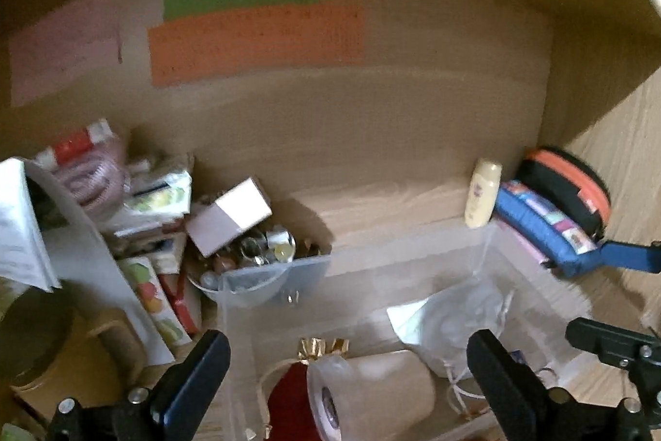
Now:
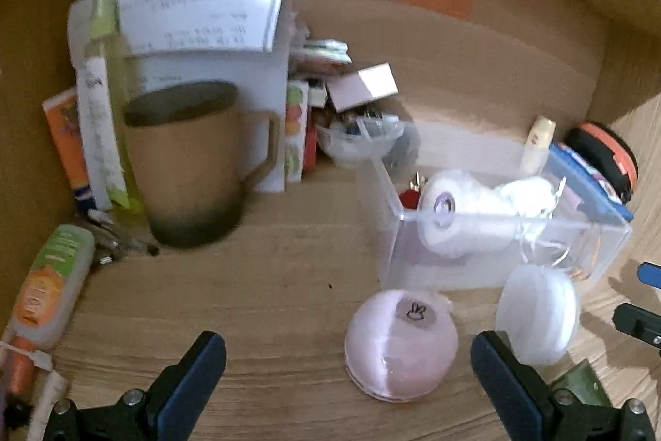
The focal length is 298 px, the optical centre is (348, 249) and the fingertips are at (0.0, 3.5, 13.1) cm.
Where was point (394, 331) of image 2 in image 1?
out of view
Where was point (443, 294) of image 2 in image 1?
out of view
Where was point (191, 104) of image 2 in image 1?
[37, 357]
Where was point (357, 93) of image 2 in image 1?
[222, 229]
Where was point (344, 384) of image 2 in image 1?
out of view
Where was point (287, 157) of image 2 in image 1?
[163, 330]
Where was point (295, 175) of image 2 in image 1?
[183, 339]
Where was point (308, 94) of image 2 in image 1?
[153, 267]
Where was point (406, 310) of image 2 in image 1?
out of view
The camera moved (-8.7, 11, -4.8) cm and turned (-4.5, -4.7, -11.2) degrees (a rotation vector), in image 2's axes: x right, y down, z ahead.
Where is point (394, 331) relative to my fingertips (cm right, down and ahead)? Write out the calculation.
Match in image 1: out of view, so can't triangulate
Estimated depth ≈ 13.6 cm
Right of the camera ≈ 2.2 cm
Down from the camera ≈ 3.9 cm
Offset = (right, down, depth) - fingertips = (2.2, 3.9, 13.6) - (0.0, 3.5, 13.1) = (2.2, 0.4, 0.5) cm
Is that point where the fingertips would close? maybe
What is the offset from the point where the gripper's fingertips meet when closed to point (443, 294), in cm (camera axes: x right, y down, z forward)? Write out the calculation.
Match in image 1: out of view, so can't triangulate
Estimated depth ≈ 21.1 cm
Right of the camera ≈ 7.0 cm
Down from the camera ≈ 3.3 cm
Offset = (right, down, depth) - fingertips = (7.0, 3.3, 21.1) - (0.0, 3.5, 13.1) = (7.0, -0.2, 8.0) cm
Is that point where the fingertips would close? no
